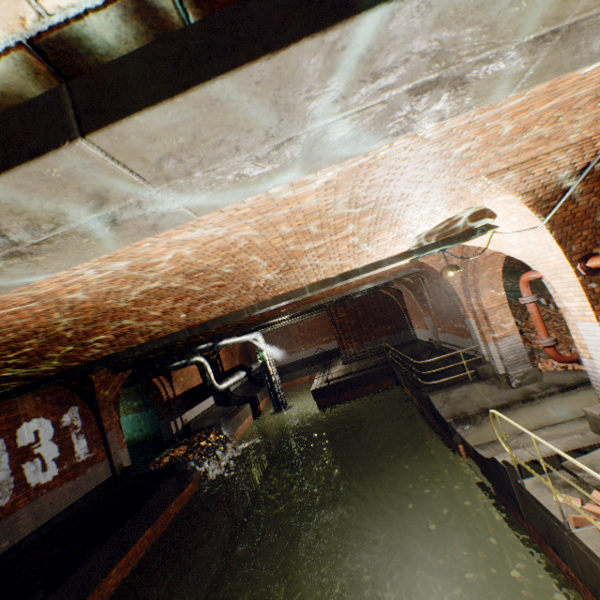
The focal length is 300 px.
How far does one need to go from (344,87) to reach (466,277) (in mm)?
9988

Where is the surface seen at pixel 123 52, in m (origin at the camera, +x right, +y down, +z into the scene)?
(-0.39, -0.54, 0.66)

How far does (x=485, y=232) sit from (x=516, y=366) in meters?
5.93

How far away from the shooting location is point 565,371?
29.8 ft

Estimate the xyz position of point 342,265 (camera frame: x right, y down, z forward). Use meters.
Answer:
(0.74, -0.59, 5.20)

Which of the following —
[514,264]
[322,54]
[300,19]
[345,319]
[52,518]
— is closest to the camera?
[300,19]

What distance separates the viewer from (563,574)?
4648 mm

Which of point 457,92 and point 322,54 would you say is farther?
point 457,92

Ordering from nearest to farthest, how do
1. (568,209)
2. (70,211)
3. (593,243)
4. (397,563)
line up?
(70,211), (568,209), (593,243), (397,563)

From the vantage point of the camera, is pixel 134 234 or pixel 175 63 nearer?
pixel 175 63

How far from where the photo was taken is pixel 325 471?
57.8 feet

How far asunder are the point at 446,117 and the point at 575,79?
1414 millimetres

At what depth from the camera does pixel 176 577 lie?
32.2 feet

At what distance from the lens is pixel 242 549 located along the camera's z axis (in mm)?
13062

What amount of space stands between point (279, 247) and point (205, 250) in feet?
3.50

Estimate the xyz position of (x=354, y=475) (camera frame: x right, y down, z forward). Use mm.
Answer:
(2991, 9586, 16359)

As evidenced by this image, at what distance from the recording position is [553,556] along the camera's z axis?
4.80m

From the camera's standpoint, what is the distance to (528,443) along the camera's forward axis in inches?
244

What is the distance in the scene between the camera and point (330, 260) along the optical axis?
4.83m

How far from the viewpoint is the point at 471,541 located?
31.7 ft

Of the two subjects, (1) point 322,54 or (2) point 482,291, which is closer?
(1) point 322,54

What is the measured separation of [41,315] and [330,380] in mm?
16835

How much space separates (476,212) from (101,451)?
14.0 metres
